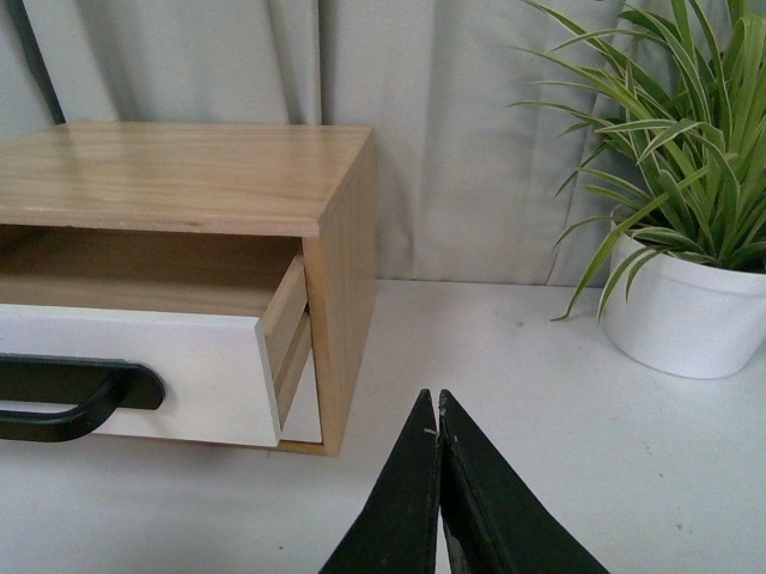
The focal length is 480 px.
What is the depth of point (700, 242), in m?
0.459
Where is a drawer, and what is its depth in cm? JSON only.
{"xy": [204, 372], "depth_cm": 22.8}
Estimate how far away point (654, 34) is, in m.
0.431
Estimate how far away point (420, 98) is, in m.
0.510
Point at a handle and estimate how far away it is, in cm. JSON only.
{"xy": [72, 395], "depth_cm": 23.6}
